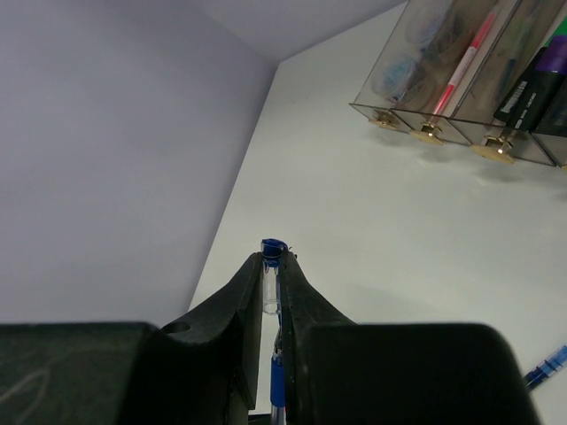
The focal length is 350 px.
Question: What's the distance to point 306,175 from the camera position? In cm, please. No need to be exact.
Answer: ~59 cm.

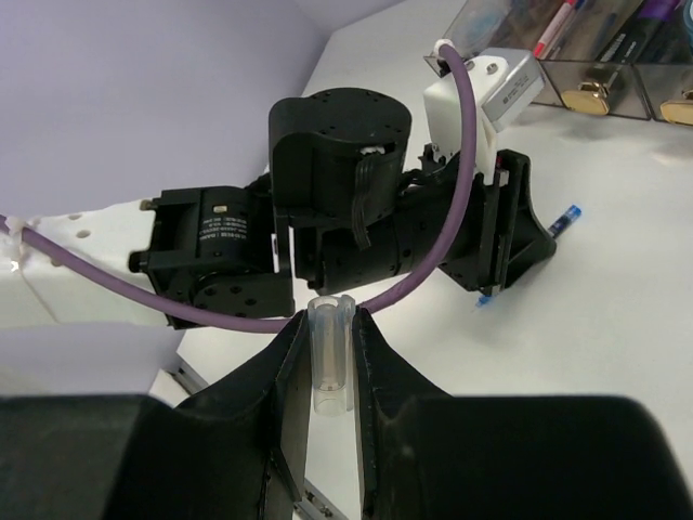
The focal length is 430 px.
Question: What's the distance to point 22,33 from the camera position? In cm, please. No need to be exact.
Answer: ~58 cm.

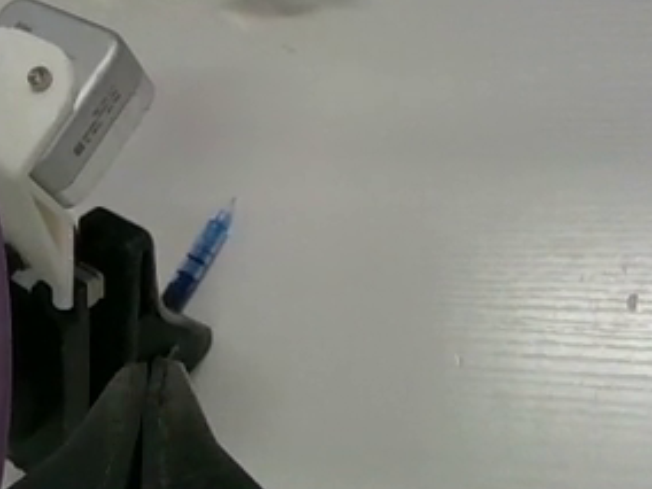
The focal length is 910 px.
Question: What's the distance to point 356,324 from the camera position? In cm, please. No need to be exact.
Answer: ~35 cm.

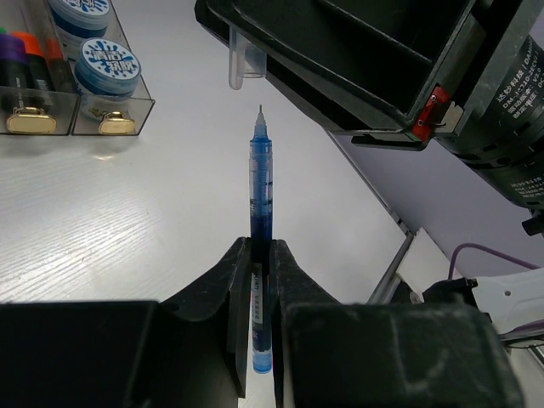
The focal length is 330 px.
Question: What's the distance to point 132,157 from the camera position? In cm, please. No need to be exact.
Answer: ~40 cm.

